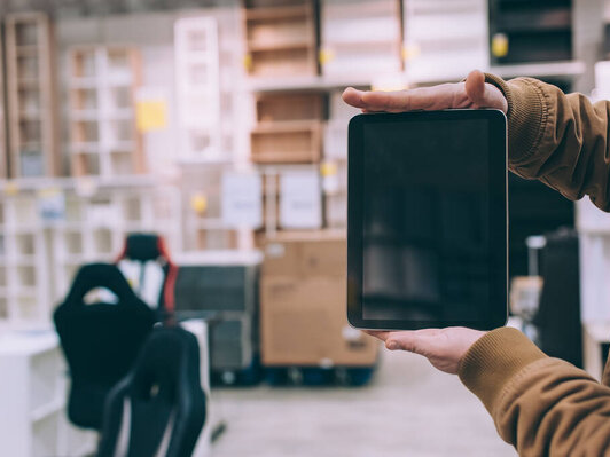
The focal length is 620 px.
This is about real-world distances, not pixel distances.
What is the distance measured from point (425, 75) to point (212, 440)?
3789mm

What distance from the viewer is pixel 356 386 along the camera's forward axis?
4792 mm

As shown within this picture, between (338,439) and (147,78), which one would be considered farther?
(147,78)

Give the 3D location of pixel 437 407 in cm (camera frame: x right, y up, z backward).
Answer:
(90, -122, -420)

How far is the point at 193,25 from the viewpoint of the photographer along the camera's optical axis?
651 cm

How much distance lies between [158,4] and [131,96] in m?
1.17

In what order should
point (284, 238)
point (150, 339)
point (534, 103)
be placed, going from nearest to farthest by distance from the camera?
1. point (534, 103)
2. point (150, 339)
3. point (284, 238)

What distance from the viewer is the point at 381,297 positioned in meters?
0.76

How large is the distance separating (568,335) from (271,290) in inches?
98.7

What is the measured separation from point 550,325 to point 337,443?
1.44 metres

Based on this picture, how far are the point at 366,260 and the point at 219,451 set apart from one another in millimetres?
3020

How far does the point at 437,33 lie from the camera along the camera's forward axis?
5763mm

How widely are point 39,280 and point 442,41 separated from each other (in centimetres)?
488

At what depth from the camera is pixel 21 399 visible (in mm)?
2917

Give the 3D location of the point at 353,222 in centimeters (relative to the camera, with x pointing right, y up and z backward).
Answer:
(6, 1, -76)

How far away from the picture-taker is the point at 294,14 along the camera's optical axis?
6.16 meters

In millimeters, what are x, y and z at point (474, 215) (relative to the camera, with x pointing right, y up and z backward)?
(201, 15, -734)

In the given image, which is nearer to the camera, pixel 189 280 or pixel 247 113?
pixel 189 280

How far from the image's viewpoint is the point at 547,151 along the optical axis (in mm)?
844

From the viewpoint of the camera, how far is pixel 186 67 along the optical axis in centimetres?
640

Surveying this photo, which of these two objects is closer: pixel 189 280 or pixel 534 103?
pixel 534 103

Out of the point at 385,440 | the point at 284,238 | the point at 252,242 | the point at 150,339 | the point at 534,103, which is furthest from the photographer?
the point at 252,242

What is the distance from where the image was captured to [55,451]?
3.19m
